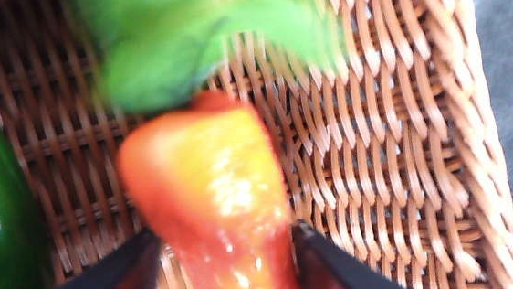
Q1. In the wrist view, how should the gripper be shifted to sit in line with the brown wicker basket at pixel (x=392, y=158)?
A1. 5.2 centimeters right, 2.3 centimeters up

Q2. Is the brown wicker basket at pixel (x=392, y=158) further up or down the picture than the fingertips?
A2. up

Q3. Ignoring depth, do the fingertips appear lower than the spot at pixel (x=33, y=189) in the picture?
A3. yes

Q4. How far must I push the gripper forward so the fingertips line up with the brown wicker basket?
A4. 0.8 centimeters

